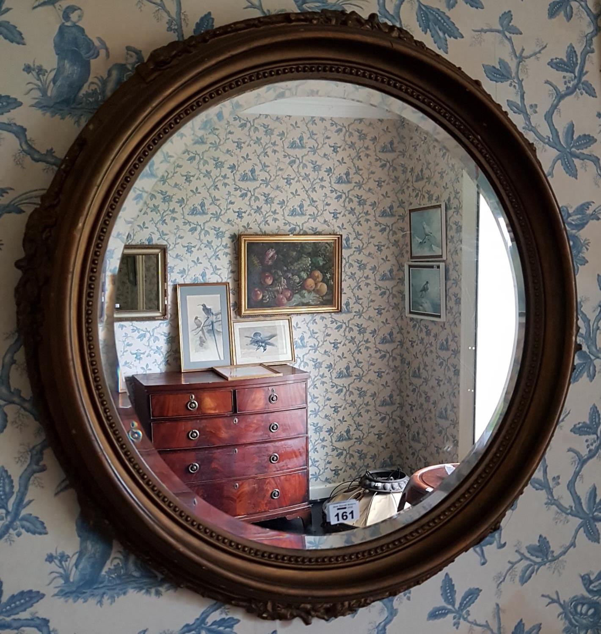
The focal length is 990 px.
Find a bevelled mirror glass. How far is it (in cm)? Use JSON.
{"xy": [328, 295], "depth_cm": 114.9}
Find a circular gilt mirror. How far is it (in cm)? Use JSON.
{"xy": [298, 313], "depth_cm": 113.2}
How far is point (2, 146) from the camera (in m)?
1.053
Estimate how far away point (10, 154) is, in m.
1.056
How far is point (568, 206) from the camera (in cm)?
130.3
